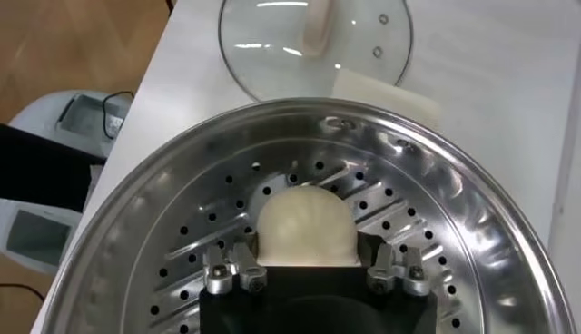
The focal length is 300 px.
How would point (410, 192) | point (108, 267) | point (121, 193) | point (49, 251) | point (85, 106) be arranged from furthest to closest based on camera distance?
point (85, 106) > point (49, 251) > point (410, 192) > point (108, 267) > point (121, 193)

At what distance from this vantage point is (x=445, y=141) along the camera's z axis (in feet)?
0.596

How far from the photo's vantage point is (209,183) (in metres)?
0.248

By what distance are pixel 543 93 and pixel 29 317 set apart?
1.605 meters

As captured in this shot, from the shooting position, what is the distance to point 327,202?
9.01 inches

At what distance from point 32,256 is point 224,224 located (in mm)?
965

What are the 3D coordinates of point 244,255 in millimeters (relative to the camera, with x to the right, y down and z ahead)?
(-28, 50, 170)

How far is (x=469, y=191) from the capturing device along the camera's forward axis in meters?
0.191

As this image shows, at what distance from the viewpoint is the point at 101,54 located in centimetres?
125.4

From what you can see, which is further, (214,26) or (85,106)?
(85,106)

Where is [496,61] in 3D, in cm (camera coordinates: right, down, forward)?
(30.1, -15.9, 43.9)

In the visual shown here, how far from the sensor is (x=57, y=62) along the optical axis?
4.061 ft

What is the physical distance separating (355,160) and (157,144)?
0.282 metres

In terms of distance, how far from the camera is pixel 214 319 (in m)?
0.129

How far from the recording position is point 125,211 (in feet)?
0.629

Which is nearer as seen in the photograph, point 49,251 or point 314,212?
point 314,212

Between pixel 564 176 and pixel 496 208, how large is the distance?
13.65 inches

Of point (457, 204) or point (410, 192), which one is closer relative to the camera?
point (457, 204)

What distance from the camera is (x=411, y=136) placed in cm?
19.1

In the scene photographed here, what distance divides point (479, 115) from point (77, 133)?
1.088 meters

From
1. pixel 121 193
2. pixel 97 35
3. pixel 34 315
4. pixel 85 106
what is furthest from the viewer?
pixel 97 35

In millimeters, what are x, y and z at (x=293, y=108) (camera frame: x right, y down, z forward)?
(0, -39, 192)

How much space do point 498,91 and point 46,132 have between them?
3.845ft
